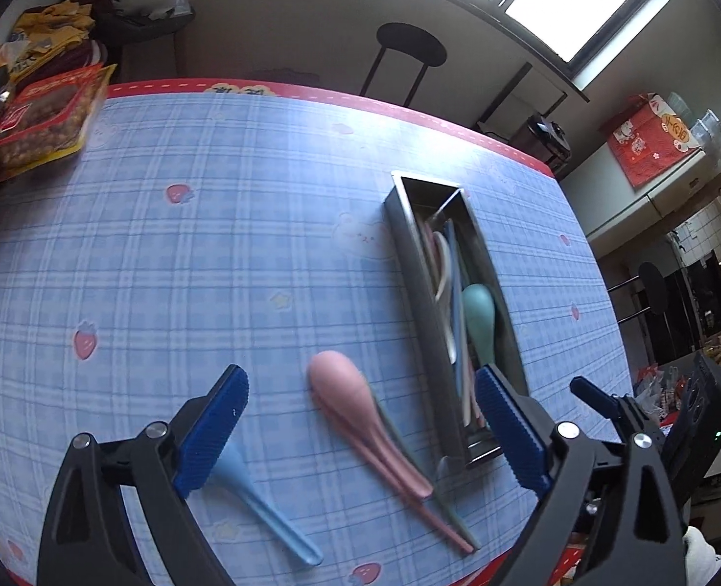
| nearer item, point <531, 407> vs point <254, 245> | Point <531, 407>. |
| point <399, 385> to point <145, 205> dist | 0.283 meters. |
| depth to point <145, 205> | 0.220 meters. |
